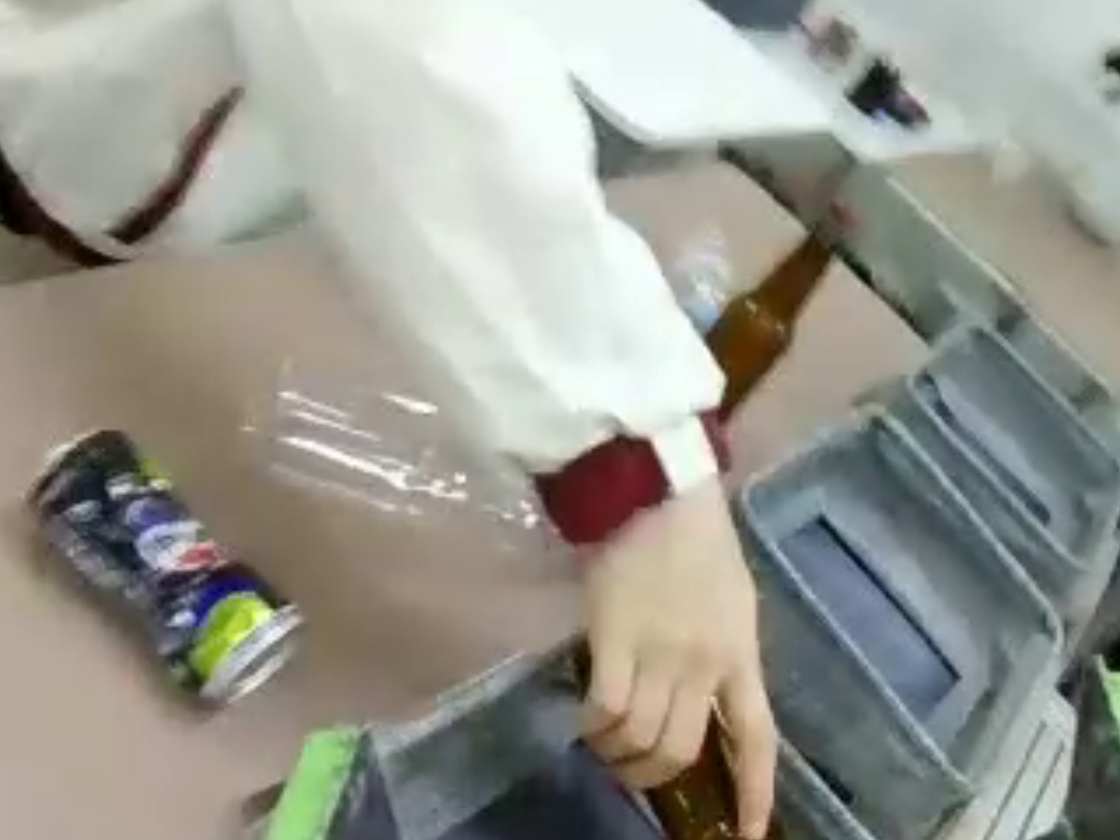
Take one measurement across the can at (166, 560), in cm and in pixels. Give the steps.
Real size ≈ 5.2 cm
Edges: (120, 607), (201, 526)
Size in the image = √((201 − 120)² + (607 − 526)²) = 115 px
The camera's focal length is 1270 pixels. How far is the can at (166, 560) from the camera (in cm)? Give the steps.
Depth = focal length × real size ÷ size in the image = 1270 × 5.2 ÷ 115 = 57.4 cm
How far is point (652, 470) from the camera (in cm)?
53.2
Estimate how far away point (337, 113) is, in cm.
53.0
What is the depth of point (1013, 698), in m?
0.75
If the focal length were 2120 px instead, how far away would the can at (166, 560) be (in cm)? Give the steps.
Depth = focal length × real size ÷ size in the image = 2120 × 5.2 ÷ 115 = 95.9 cm
